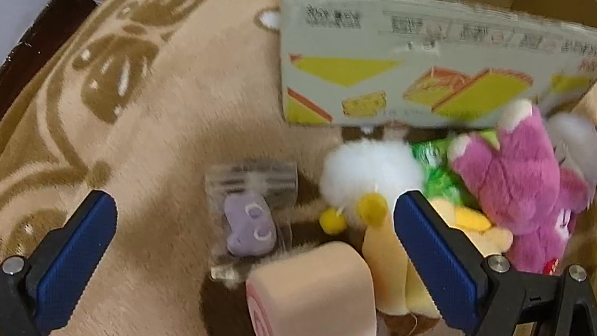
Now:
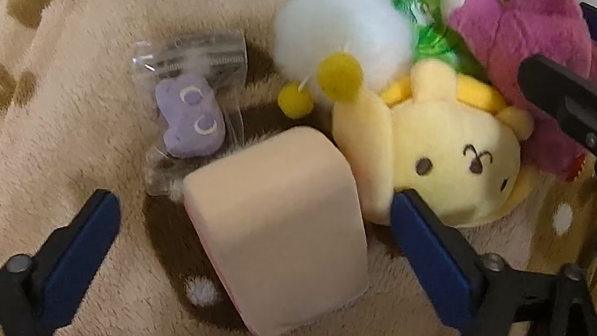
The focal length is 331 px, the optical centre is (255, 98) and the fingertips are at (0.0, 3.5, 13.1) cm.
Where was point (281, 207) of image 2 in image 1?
[322, 297]
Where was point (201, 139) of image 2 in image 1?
[258, 244]
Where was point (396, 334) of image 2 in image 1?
out of view
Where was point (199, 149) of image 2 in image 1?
[255, 250]
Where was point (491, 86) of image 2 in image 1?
[481, 213]
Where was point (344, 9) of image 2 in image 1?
[376, 160]
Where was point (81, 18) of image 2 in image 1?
[156, 127]
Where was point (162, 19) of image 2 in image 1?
[232, 144]
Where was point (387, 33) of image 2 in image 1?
[405, 178]
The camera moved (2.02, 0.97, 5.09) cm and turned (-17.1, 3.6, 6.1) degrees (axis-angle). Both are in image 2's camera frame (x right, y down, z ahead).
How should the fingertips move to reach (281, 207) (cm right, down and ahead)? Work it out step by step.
Match in image 1: (322, 297)
Lens distortion: too large to triangulate
Estimated depth ≈ 9.3 cm
Right of the camera ≈ 0.7 cm
Down from the camera ≈ 3.2 cm
Offset = (right, down, depth) - fingertips = (0.7, 3.2, 9.3) - (0.0, 3.5, 13.1) = (0.7, -0.3, -3.8) cm
Between the fingers? maybe
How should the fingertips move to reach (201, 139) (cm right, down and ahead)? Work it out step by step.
Match in image 1: (258, 244)
Lens distortion: small
Without the rotation = (258, 244) rotated by (17.1, -3.6, -6.1) degrees = (247, 137)
Parallax in x = 247 - 201 = 46 px
Pixels from centre = 247 - 255 = -8 px
Depth = (focal length × move right - pixels from centre × move ahead) / parallax = (331 × 2.02 - (-8) × 5.09) / 46 = (668.62 - (-40.72)) / 46 = 709.34 / 46 = 15.4 cm
Right of the camera = (x - centre x) × depth / focal length = (201 - 255) × 15.4 / 331 = -2.5 cm
Down from the camera = (y - centre y) × depth / focal length = (139 - 98) × 15.4 / 331 = 1.9 cm
Offset = (right, down, depth) - fingertips = (-2.5, 1.9, 15.4) - (0.0, 3.5, 13.1) = (-2.5, -1.6, 2.3) cm
Between the fingers? no
